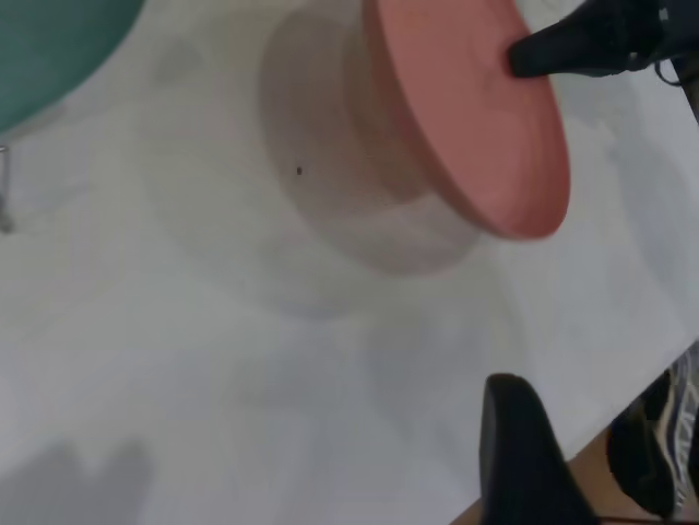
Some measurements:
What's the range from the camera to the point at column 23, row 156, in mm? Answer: About 235 millimeters.
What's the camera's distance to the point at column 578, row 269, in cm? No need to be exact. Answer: The point at column 578, row 269 sits about 40 centimeters away.
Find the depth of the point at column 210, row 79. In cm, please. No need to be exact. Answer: Close to 28 centimeters.
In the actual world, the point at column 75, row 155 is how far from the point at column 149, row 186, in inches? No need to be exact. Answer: Roughly 1 inch.
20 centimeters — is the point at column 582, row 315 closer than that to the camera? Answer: no
